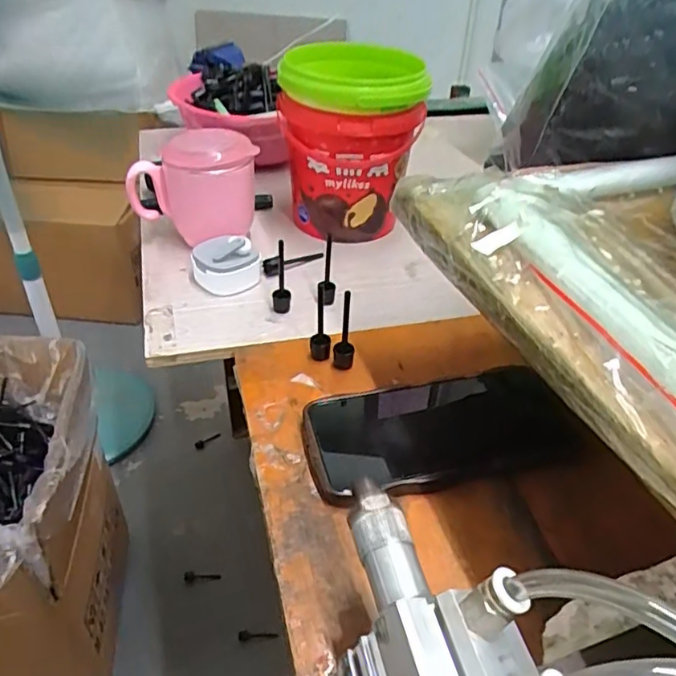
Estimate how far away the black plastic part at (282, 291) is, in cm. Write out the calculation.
Edges: (281, 239), (281, 314)
Actual size ≈ 6.0 cm
Size in pixels = 314 − 239 = 75 px
Focal length ≈ 590 px
Depth = focal length × actual size / size in pixels = 590 × 6.0 / 75 = 47.2 cm
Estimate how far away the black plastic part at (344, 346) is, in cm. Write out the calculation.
Edges: (346, 290), (346, 370)
Actual size ≈ 5.6 cm
Size in pixels = 370 − 290 = 80 px
Depth = focal length × actual size / size in pixels = 590 × 5.6 / 80 = 41.3 cm
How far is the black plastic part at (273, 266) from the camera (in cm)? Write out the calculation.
Edges: (263, 272), (323, 253)
Actual size ≈ 5.8 cm
Size in pixels = √((323 − 263)² + (272 − 253)²) = 63 px
Depth = focal length × actual size / size in pixels = 590 × 5.8 / 63 = 54.3 cm
